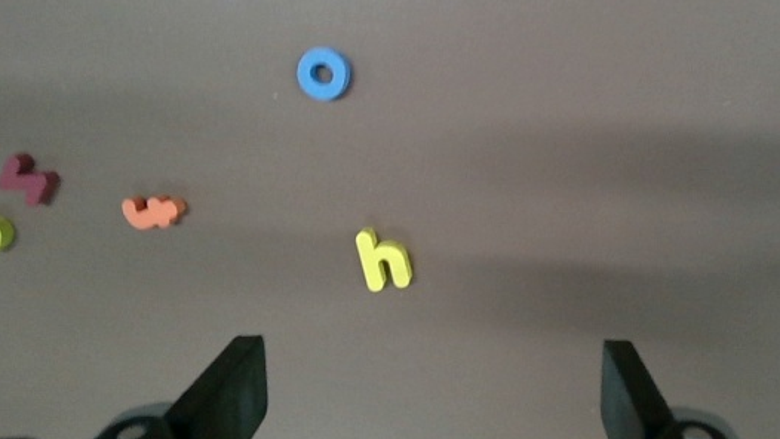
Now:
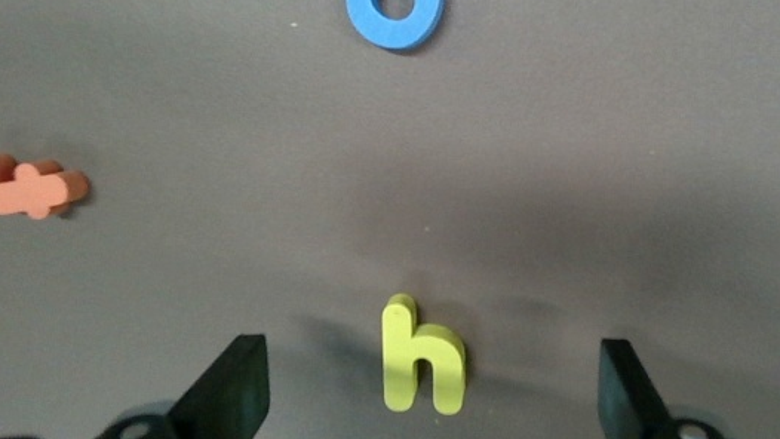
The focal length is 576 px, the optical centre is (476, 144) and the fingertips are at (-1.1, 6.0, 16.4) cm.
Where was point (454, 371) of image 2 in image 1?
[402, 263]
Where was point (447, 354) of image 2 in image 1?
[396, 254]
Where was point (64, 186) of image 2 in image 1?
[175, 206]
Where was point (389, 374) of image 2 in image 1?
[366, 271]
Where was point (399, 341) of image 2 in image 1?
[368, 253]
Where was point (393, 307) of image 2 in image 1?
[361, 235]
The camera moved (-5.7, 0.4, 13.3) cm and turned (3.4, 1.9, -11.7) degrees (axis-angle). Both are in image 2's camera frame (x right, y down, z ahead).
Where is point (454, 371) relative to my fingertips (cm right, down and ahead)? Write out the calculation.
Match in image 1: (402, 263)
Lens distortion: small
Corrected for the turn = (402, 263) rotated by (-3.4, -1.9, 11.7) degrees = (355, 280)
Disparity in x = 355 - 454 = -99 px
Pixels from centre = 355 - 476 = -121 px
Depth = (focal length × move right - pixels from centre × move ahead) / disparity = (576 × (-5.7) - (-121) × 13.3) / (-99) = (-3283.2 - (-1609.3)) / (-99) = -1673.9 / (-99) = 16.9 cm
Right of the camera = (x - centre x) × depth / focal length = (454 - 476) × 16.9 / 576 = -0.6 cm
Down from the camera = (y - centre y) × depth / focal length = (371 - 144) × 16.9 / 576 = 6.7 cm
Offset = (right, down, depth) - fingertips = (-0.6, 6.7, 16.9) - (-1.1, 6.0, 16.4) = (0.5, 0.7, 0.5) cm
Would closing now pinch that exact spot? yes
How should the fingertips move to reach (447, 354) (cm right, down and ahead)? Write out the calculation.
Match in image 1: (396, 254)
Lens distortion: small
Corrected for the turn = (396, 254) rotated by (-3.4, -1.9, 11.7) degrees = (351, 269)
Disparity in x = 351 - 447 = -96 px
Pixels from centre = 351 - 476 = -125 px
Depth = (focal length × move right - pixels from centre × move ahead) / disparity = (576 × (-5.7) - (-125) × 13.3) / (-96) = (-3283.2 - (-1662.5)) / (-96) = -1620.7 / (-96) = 16.9 cm
Right of the camera = (x - centre x) × depth / focal length = (447 - 476) × 16.9 / 576 = -0.9 cm
Down from the camera = (y - centre y) × depth / focal length = (354 - 144) × 16.9 / 576 = 6.2 cm
Offset = (right, down, depth) - fingertips = (-0.9, 6.2, 16.9) - (-1.1, 6.0, 16.4) = (0.2, 0.2, 0.5) cm
Would closing now pinch that exact spot? yes
